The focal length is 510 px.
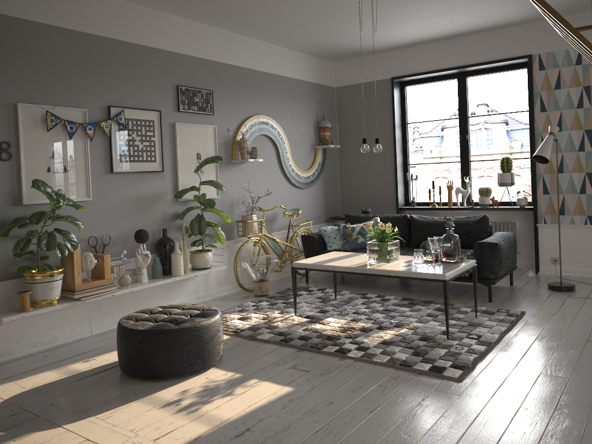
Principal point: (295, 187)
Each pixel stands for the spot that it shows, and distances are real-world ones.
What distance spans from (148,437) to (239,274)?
133 inches

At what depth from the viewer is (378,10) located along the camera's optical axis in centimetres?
539

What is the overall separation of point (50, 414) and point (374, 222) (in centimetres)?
407

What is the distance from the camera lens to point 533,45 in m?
6.11

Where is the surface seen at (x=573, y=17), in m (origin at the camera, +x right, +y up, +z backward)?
(3.18, 1.94, -5.85)

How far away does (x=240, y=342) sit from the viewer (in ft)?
13.2

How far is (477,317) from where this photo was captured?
14.4 ft

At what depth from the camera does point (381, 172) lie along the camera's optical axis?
736 cm

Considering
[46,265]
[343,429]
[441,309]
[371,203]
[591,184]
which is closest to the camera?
[343,429]

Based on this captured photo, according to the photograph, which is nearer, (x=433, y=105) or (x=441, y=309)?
(x=441, y=309)

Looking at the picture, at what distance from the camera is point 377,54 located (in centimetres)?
732

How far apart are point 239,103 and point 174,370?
348 centimetres

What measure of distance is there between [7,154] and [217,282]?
257 cm

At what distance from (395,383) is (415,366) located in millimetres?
257

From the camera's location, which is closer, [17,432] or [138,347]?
[17,432]

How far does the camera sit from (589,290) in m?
5.21

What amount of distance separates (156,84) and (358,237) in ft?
9.22

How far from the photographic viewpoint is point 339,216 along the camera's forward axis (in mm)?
7651

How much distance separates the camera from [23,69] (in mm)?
4021

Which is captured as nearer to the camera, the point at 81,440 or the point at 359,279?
the point at 81,440

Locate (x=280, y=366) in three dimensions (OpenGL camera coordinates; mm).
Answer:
(-104, -1222, -3476)

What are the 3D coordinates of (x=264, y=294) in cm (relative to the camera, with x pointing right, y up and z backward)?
(-34, -117, -557)

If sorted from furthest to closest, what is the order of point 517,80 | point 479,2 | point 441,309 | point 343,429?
point 517,80
point 479,2
point 441,309
point 343,429
